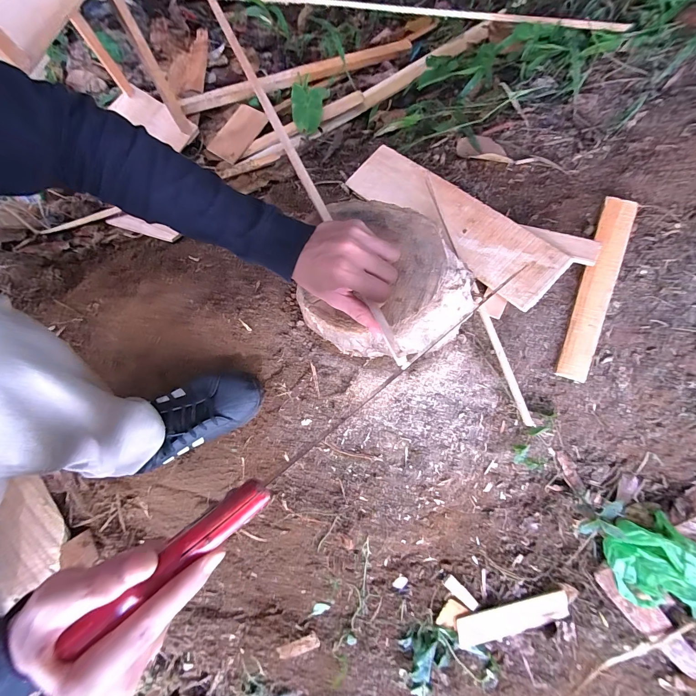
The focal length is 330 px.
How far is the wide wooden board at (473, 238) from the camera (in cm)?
55.2
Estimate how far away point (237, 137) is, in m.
0.830
